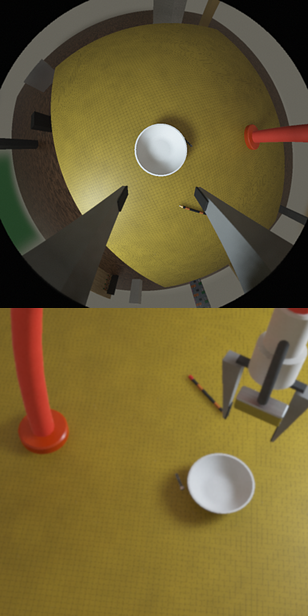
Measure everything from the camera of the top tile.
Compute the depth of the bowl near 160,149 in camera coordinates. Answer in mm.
Roughly 246 mm
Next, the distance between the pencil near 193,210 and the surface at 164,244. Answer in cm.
Roughly 17.4 cm
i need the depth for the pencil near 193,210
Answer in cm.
Roughly 25.1 cm
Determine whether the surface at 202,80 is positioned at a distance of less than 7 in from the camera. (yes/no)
No
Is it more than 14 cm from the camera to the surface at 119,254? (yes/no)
Yes
